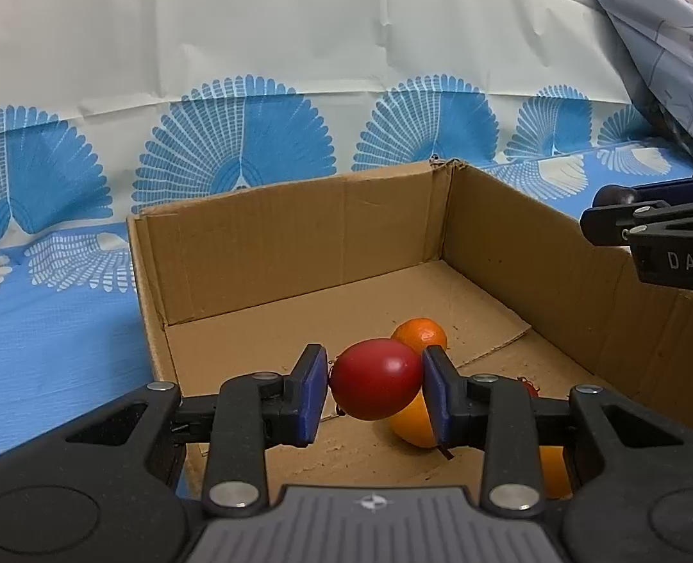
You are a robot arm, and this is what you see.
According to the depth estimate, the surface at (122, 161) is 505 millimetres from the camera.
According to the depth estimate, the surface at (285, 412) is 105 millimetres from the camera.
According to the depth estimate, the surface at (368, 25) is 596 millimetres from the camera.
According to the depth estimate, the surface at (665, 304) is 256 millimetres from the camera.
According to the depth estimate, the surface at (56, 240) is 498 millimetres from the camera.
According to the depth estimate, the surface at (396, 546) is 53 millimetres from the camera.
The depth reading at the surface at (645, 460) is 63 millimetres.
